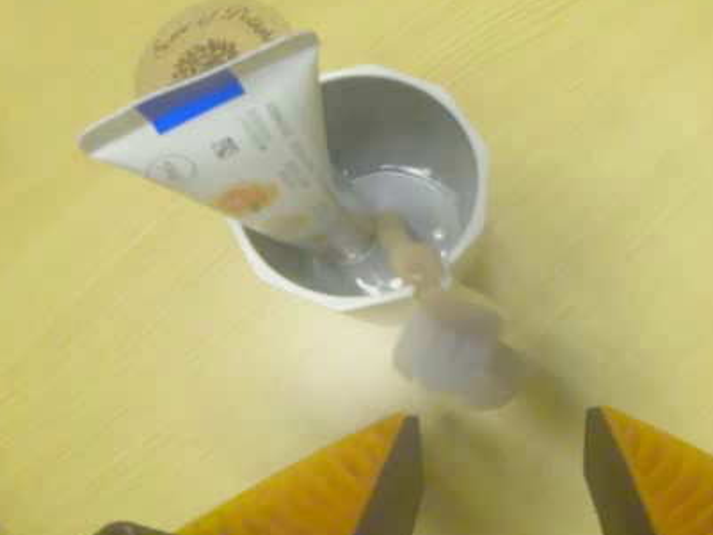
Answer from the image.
depth of the surface at (x=150, y=22):
12 inches
further back: the surface at (x=623, y=509) or the surface at (x=191, y=224):
the surface at (x=191, y=224)
the surface at (x=150, y=22) → the surface at (x=191, y=224) length:
6 inches
camera-to-surface at (x=208, y=228) distance:
11 inches
the surface at (x=671, y=34) depth from viewpoint:
11 inches
